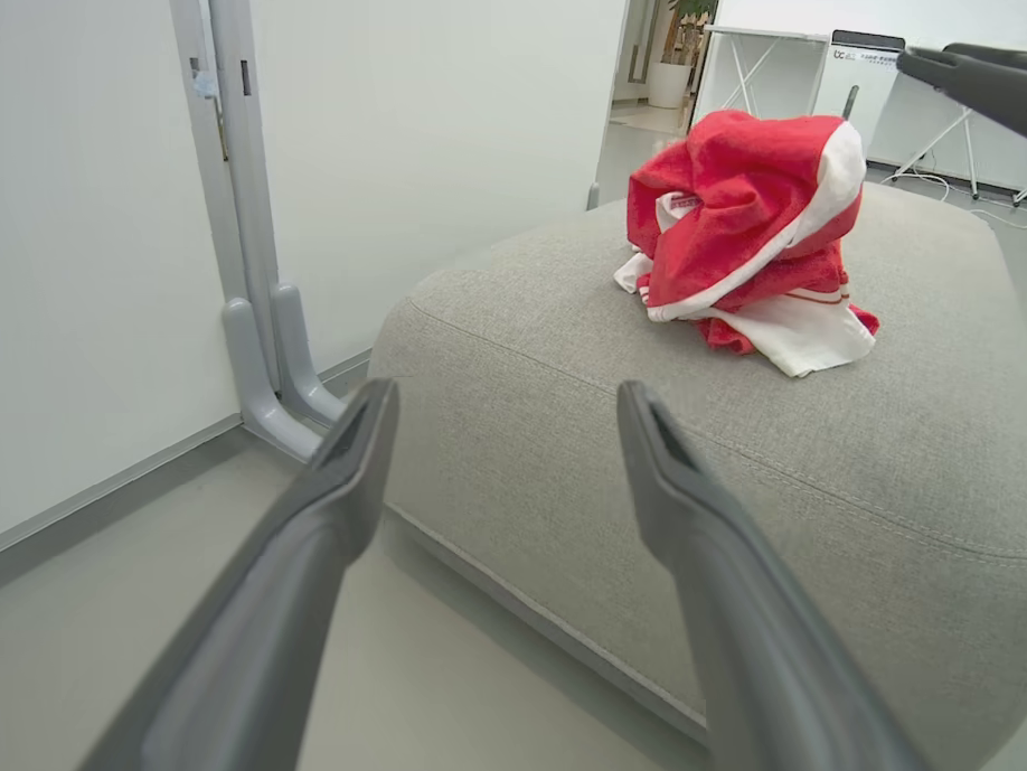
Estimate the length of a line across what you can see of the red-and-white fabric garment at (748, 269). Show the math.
Real span ~ 15.0 cm
Edge pixels: (743, 354), (757, 118)
Span in the image = sqrt((757 - 743)**2 + (354 - 118)**2) = 236 px
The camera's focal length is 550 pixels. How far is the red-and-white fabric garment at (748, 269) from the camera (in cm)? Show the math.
Depth = focal length * real span / span in the image = 550 * 15.0 / 236 = 35.0 cm
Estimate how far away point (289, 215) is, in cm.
65.2
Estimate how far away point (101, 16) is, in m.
0.432
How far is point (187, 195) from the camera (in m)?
0.547
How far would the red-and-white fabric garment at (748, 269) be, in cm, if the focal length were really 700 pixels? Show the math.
Depth = focal length * real span / span in the image = 700 * 15.0 / 236 = 44.5 cm
